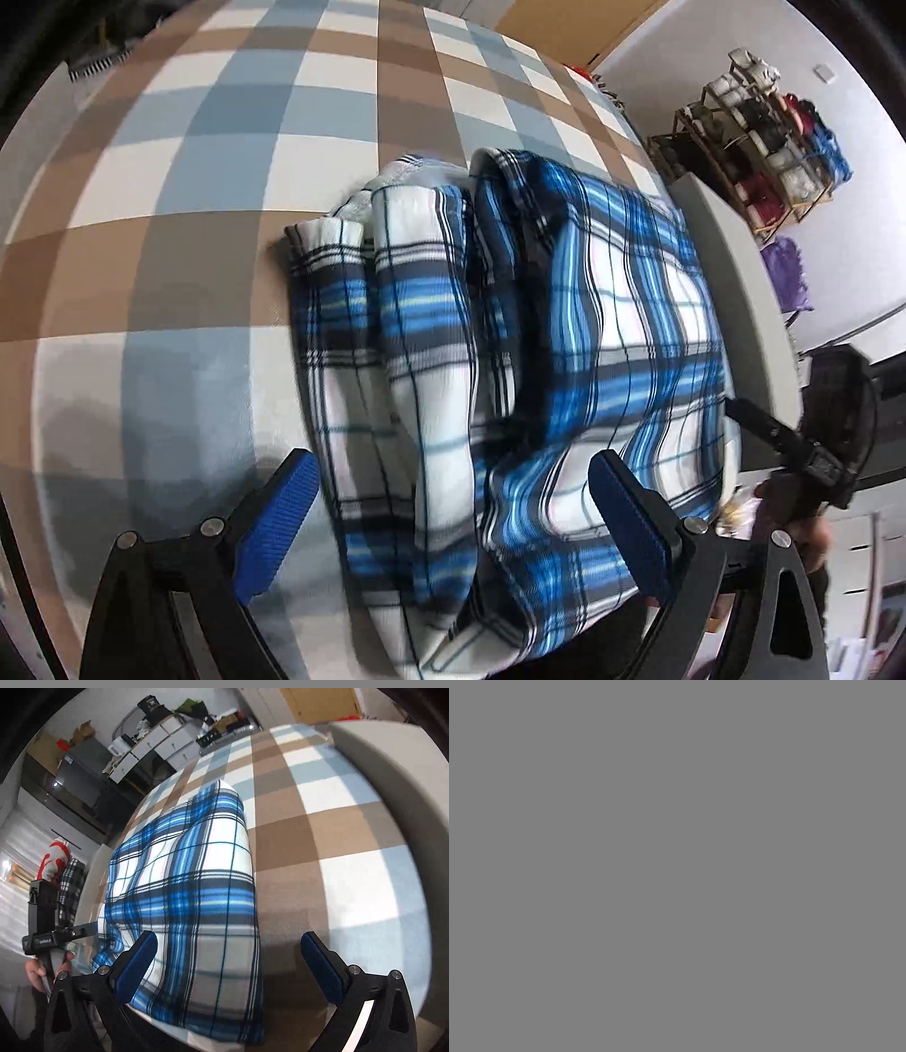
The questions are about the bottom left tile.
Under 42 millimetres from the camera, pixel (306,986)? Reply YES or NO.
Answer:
NO
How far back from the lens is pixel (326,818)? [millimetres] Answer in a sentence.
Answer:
It's 148 millimetres away.
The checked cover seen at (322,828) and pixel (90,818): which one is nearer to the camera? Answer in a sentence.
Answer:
The checked cover seen at (322,828) is closer.
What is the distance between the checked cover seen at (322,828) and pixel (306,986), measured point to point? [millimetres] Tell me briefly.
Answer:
Roughly 143 millimetres.
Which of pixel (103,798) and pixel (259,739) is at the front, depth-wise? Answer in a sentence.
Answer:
I'd say pixel (259,739).
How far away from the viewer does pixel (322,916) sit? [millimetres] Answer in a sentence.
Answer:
The camera is 119 millimetres from pixel (322,916).
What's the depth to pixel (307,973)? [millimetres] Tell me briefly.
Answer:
106 millimetres.
